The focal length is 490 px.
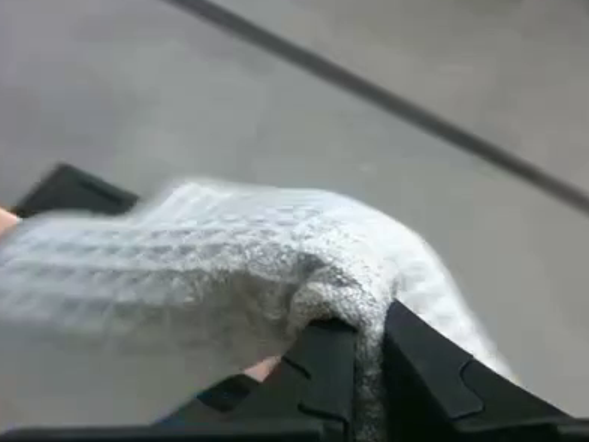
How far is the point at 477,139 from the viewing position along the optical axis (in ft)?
5.169

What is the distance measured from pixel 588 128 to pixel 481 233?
2.241 ft

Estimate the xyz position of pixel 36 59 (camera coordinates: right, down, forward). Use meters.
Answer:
(-0.730, -0.459, 1.448)

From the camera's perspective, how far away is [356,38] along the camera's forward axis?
1690 mm

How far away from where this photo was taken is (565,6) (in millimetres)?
1997

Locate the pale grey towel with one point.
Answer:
[181, 290]

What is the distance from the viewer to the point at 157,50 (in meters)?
1.533

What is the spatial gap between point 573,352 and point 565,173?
61.4 centimetres

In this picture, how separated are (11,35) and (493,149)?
150.4 cm

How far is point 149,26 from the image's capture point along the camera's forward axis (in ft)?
5.172

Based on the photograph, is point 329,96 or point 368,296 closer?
point 368,296

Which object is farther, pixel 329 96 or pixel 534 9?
pixel 534 9

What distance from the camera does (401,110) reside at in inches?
62.33

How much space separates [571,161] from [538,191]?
20.6 cm

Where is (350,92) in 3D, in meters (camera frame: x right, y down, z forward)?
(0.184, -0.414, 1.584)

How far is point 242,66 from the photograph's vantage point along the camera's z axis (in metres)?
1.558

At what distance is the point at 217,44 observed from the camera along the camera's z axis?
1585 millimetres

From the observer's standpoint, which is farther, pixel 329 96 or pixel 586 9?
pixel 586 9
